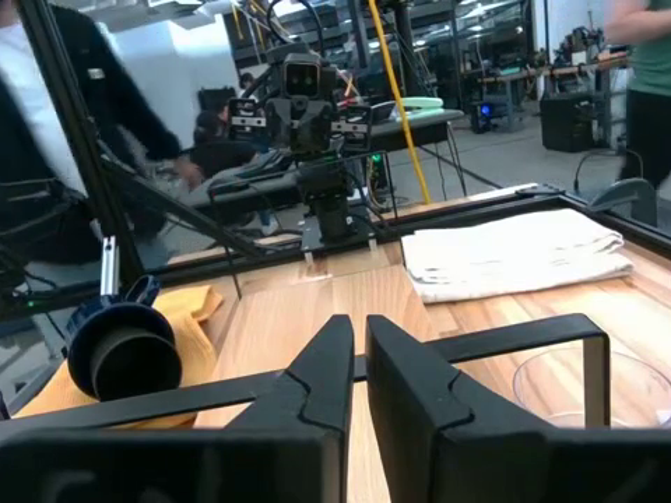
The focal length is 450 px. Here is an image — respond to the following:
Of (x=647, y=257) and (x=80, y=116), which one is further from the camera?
(x=80, y=116)

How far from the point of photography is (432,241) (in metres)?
0.631

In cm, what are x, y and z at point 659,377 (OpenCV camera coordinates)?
(23.6, 9.2, 33.2)

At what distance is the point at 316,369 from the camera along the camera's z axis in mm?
75

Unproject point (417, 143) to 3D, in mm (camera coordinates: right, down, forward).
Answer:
(214, -285, 1196)

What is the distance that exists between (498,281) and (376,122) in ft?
2.847

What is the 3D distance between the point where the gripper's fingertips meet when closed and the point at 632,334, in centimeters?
37.4

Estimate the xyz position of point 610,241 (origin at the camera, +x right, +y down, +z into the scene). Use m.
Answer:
(0.315, -0.012, 0.524)

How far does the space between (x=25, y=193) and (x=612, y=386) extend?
0.956 meters

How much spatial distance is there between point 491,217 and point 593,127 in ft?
15.498

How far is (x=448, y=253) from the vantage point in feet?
1.906

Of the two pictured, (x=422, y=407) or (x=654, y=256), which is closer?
(x=422, y=407)

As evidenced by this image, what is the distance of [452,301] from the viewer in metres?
0.507

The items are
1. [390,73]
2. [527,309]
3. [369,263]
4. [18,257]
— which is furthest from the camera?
[390,73]

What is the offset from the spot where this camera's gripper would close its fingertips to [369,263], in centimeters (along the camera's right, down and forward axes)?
(4.3, -0.2, 56.3)

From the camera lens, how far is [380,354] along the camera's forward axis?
0.087 m

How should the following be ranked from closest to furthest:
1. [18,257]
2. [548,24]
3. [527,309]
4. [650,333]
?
[650,333] → [527,309] → [18,257] → [548,24]

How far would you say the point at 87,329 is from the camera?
0.431 m

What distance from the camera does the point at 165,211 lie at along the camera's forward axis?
0.760 metres

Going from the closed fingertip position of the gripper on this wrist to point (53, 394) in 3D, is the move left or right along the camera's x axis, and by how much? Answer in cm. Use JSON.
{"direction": "left", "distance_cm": 30.6}

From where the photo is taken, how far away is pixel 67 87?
658mm

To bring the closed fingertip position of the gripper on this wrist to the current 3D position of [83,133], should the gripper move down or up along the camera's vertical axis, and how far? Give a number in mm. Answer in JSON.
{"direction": "up", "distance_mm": 201}

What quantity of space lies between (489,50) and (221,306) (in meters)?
4.923

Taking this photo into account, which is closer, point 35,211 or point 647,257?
point 647,257

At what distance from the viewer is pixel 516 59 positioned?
4675 millimetres

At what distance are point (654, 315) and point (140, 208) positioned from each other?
29.69 inches

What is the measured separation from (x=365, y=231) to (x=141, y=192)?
0.380 metres
